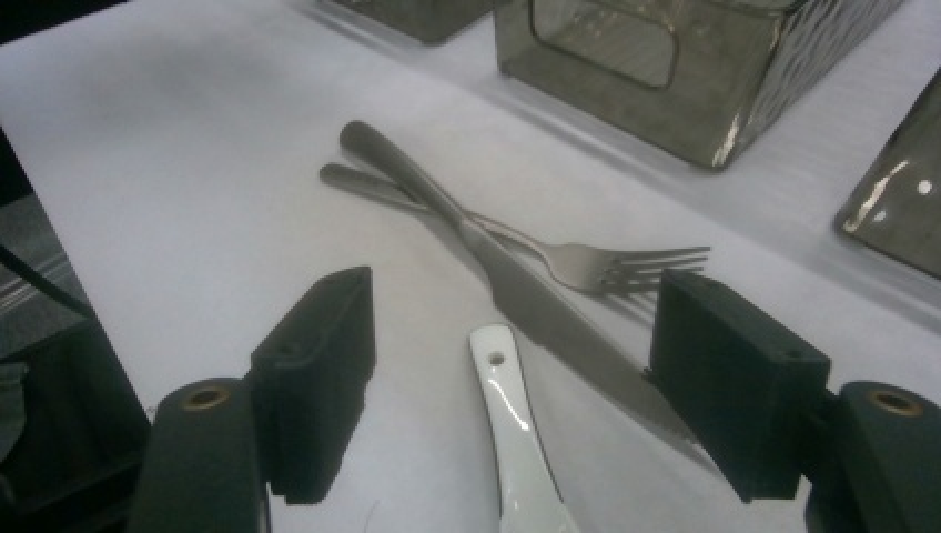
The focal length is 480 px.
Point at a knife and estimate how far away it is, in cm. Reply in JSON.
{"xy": [533, 305], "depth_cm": 19.5}
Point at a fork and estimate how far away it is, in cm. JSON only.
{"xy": [595, 272], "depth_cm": 20.1}
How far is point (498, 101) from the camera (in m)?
0.282
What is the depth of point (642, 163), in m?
0.240
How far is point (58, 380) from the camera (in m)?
0.214
